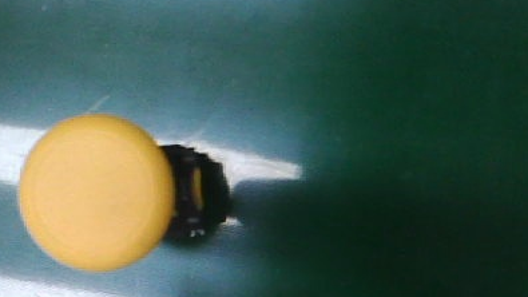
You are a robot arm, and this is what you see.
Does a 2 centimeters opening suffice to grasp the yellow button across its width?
No.
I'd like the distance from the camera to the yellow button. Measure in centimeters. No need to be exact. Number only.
13
